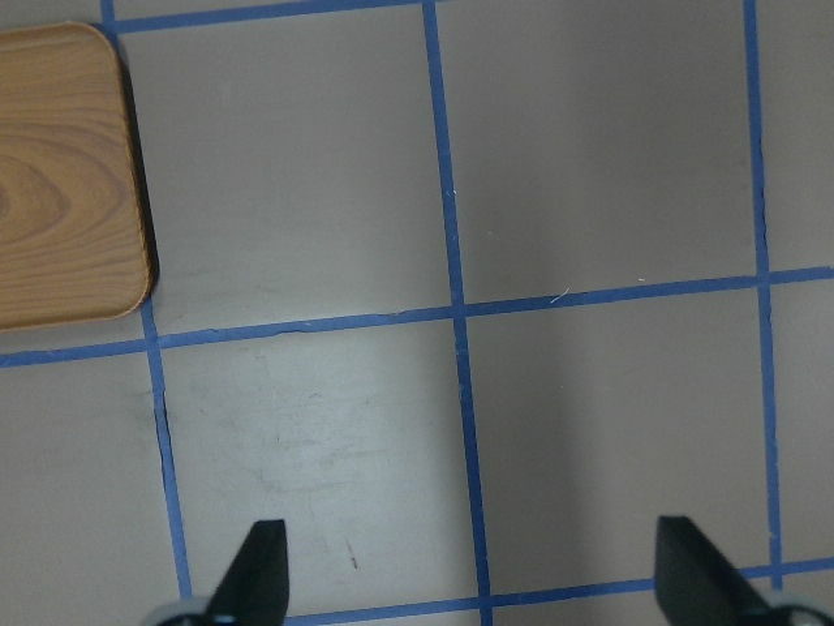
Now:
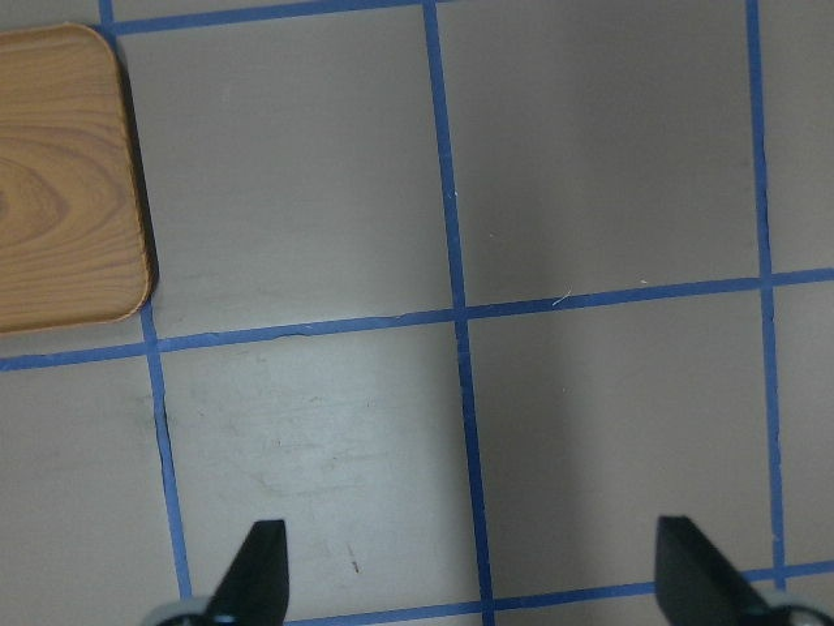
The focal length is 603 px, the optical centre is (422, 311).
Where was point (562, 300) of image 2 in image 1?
[560, 298]
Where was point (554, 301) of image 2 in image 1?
[552, 299]
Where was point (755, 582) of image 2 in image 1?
[753, 580]
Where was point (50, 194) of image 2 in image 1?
[51, 192]
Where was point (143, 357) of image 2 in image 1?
[144, 354]
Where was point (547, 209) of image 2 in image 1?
[546, 207]
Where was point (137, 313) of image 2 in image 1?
[137, 310]
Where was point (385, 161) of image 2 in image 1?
[384, 159]
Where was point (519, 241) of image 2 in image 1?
[517, 239]
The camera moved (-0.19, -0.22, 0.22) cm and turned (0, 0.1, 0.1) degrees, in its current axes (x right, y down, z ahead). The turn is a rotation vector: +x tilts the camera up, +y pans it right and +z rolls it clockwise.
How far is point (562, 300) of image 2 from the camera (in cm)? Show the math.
In image 1: (560, 298)
Lens distortion: small
Corrected for the turn = (560, 298) rotated by (0, -0.1, -0.1) degrees = (559, 298)
Disparity in x = 559 - 562 = -3 px, too small to triangulate
Depth: about 47.2 cm
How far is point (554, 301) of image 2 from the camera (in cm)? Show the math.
In image 1: (552, 299)
Lens distortion: small
Corrected for the turn = (552, 299) rotated by (0, -0.1, -0.1) degrees = (551, 299)
Disparity in x = 551 - 554 = -3 px, too small to triangulate
Depth: about 47.2 cm
